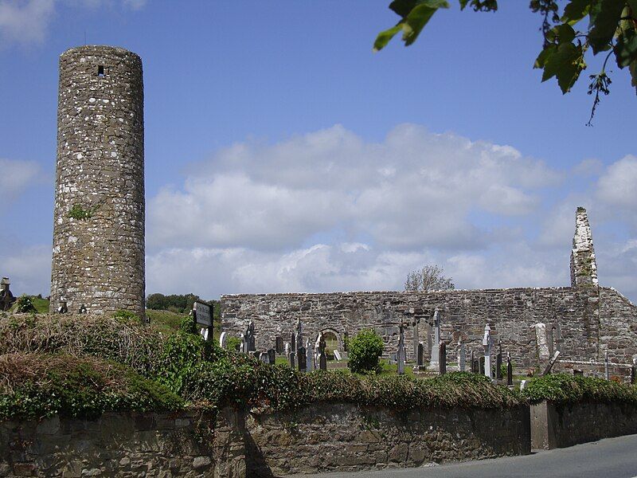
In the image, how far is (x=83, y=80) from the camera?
20.2 meters

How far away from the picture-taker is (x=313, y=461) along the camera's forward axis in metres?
13.3

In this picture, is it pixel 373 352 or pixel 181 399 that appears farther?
pixel 373 352

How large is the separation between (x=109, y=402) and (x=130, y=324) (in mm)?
1929

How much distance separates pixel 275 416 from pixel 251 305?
63.5ft

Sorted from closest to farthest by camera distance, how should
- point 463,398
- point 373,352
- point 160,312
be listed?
point 463,398, point 373,352, point 160,312

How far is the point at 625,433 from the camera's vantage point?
2250cm

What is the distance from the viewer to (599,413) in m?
21.1

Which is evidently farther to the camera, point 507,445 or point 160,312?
point 160,312

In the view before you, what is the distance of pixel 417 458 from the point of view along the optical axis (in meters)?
14.6

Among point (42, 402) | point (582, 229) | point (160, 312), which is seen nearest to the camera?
point (42, 402)

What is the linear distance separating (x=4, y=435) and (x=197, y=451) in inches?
105

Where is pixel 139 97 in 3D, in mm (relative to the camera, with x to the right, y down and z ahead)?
(-4390, -3471, 20734)

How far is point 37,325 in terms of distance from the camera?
37.2 feet

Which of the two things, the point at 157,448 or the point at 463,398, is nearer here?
the point at 157,448

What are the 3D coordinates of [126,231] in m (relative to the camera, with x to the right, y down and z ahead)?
(-4.54, -0.18, 19.95)

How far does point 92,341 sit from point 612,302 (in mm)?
23832

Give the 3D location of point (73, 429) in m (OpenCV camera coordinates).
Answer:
(-2.96, 2.30, 10.20)

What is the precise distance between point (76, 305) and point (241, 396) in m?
8.40

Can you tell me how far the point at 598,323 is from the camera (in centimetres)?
3078

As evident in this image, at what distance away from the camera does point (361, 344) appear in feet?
80.9

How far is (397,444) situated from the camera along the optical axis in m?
14.4

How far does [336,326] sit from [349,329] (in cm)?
53
